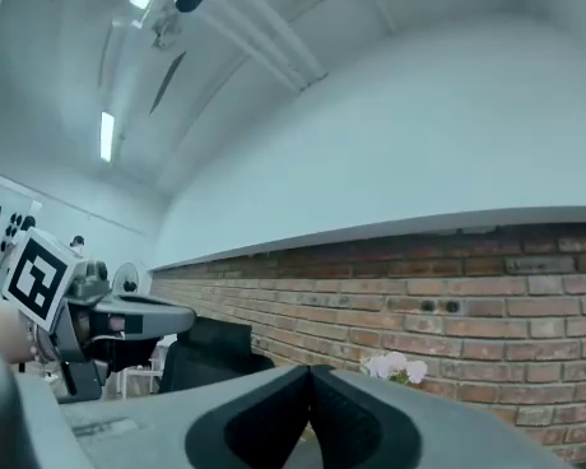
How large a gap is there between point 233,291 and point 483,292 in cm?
124.3

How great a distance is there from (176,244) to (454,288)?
2.56 meters

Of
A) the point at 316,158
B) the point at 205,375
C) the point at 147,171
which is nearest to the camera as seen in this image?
the point at 205,375

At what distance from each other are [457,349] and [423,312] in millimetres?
148

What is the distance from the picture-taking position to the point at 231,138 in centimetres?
225.8

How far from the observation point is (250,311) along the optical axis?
3.269 ft

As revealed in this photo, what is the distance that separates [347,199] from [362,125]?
0.40 meters

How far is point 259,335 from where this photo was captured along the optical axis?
875mm

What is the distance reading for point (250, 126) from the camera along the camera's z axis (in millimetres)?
1929

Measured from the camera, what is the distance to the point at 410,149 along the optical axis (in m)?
0.58

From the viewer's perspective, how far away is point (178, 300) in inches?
74.84

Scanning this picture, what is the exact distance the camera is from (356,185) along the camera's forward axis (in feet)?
2.21

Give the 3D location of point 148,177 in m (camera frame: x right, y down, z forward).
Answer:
(-2.931, -1.241, 3.501)

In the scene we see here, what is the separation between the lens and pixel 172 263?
2048 millimetres

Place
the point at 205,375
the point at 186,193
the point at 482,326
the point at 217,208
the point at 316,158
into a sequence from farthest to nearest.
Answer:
the point at 186,193
the point at 217,208
the point at 316,158
the point at 205,375
the point at 482,326

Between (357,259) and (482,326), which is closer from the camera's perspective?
(482,326)

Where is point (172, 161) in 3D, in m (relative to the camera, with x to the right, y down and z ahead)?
(-2.031, -1.291, 3.015)

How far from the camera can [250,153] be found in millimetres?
1552

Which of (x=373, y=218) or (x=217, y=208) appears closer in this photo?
(x=373, y=218)

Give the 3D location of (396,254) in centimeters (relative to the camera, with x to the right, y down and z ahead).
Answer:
(35.6, 6.0, 60.4)

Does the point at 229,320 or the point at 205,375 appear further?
the point at 229,320

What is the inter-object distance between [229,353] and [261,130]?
5.503 feet

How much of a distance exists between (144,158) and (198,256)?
2.87 meters
